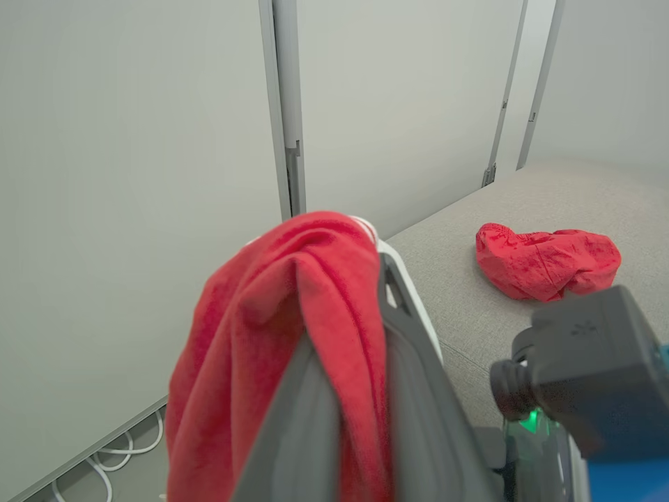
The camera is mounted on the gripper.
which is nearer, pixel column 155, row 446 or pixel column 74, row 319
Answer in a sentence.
Pixel column 74, row 319 is nearer.
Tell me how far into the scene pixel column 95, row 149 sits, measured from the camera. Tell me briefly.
Approximately 0.475 m.
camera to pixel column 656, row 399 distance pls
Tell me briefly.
0.059 m from the camera.
